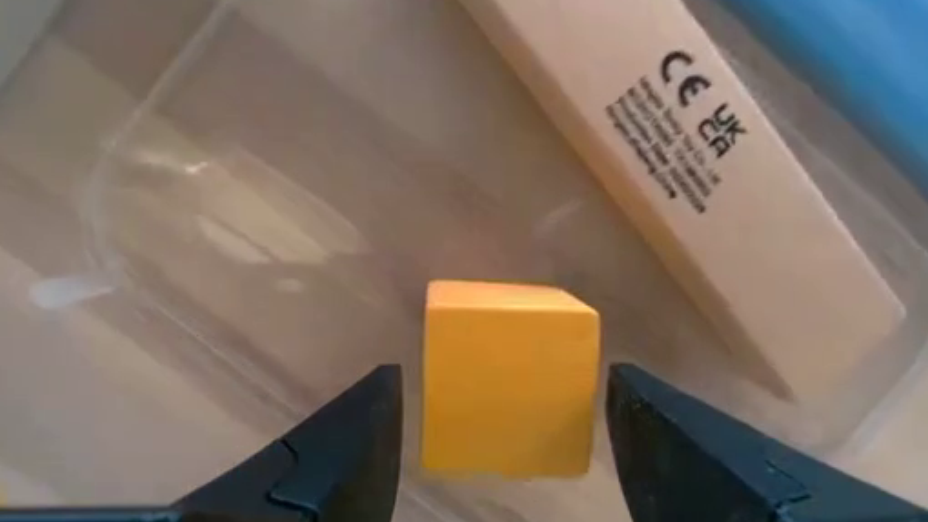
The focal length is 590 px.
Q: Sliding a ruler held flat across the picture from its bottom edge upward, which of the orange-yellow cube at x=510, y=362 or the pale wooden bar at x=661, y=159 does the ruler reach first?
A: the orange-yellow cube
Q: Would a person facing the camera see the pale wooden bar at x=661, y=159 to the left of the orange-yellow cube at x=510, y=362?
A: yes
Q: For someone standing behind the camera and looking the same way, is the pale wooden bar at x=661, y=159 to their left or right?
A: right
